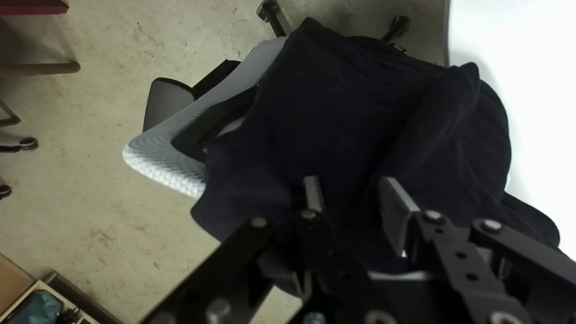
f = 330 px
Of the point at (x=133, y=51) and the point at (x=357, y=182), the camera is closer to the point at (x=357, y=182).
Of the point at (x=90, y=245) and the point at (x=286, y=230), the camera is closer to the point at (x=286, y=230).
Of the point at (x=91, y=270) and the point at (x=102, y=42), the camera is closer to the point at (x=102, y=42).
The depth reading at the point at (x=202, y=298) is 0.09 m.
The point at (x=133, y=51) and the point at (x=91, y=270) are 1.56 m apart.
